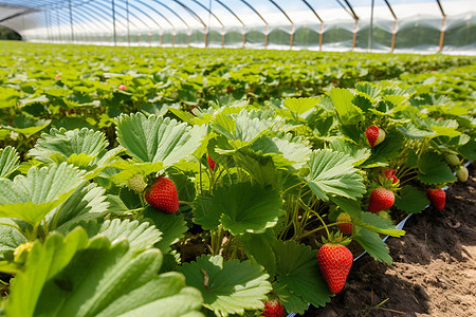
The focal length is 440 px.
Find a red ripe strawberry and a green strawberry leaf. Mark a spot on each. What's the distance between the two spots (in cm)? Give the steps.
Red ripe strawberry: at (334, 265), depth ≈ 37.9 cm
Green strawberry leaf: at (158, 138), depth ≈ 34.9 cm
Gap in the image plane ≈ 18.1 cm
Depth gap = 37.9 − 34.9 = 3.0 cm
Straight-line distance = √(gap in the image plane² + depth gap²) = √(18.1² + 3.0²) = 18.3 cm
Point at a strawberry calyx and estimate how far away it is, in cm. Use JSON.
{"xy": [334, 239], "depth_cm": 40.2}
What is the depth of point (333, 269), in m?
0.38
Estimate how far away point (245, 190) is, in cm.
34.4
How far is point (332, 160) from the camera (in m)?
0.39
